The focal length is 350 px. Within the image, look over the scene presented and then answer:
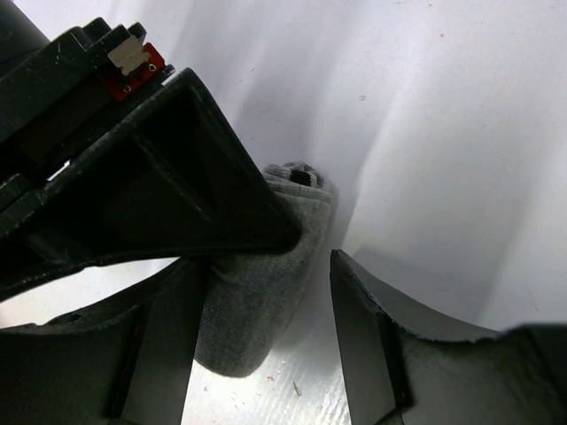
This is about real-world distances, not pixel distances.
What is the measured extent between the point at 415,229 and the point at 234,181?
0.083m

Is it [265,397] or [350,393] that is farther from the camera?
[265,397]

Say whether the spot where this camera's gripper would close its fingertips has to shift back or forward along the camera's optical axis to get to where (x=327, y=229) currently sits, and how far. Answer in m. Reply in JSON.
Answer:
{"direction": "forward", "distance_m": 0.024}

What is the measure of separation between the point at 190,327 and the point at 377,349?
0.072m

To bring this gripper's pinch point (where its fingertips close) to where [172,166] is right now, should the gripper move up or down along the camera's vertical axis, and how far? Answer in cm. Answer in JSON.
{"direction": "up", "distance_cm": 3.3}

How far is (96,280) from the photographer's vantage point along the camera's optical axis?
25.6cm

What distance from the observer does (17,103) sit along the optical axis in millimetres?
83

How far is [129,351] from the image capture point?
0.075 meters

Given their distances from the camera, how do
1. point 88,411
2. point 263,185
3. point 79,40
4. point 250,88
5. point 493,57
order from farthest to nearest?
point 250,88 → point 493,57 → point 263,185 → point 79,40 → point 88,411

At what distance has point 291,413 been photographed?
16.2 cm

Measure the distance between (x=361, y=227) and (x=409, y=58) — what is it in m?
0.087

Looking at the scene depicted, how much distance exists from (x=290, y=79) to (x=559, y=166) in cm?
14.0

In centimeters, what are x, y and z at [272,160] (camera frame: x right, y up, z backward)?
(-0.6, 3.1, -19.9)

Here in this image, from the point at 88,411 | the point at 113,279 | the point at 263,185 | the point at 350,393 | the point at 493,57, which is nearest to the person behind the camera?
the point at 88,411

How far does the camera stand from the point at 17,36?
0.094 m

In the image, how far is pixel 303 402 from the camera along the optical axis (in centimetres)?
16.1

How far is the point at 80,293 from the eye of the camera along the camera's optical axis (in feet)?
0.861

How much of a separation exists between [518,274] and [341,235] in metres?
0.073

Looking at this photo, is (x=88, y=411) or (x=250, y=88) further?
(x=250, y=88)

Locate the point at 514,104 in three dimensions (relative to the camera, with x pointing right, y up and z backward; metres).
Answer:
(0.097, 0.046, -0.143)

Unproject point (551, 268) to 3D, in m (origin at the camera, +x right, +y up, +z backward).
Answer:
(0.099, -0.020, -0.126)

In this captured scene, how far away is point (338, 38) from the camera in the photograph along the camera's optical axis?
0.194 m

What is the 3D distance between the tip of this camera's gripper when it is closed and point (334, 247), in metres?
0.037

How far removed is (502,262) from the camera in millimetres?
134

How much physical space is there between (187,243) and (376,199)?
9.0 centimetres

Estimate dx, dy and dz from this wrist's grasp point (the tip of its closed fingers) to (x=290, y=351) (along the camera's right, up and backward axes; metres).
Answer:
(0.010, -0.050, -0.020)

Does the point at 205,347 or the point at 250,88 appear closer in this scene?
the point at 205,347
